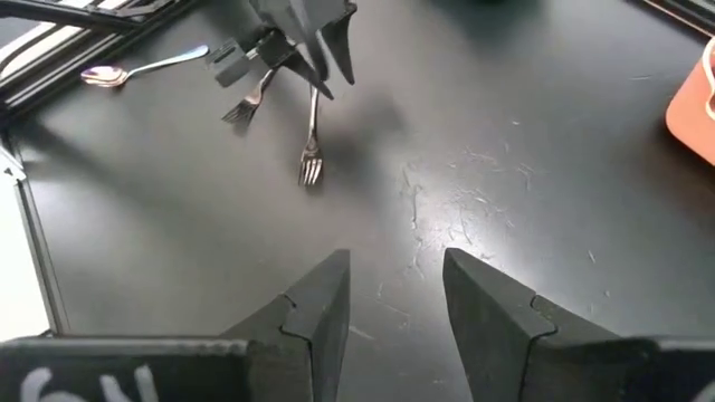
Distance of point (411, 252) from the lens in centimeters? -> 34.5 cm
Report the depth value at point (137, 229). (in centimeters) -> 41.1 cm
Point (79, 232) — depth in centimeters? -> 42.3 cm
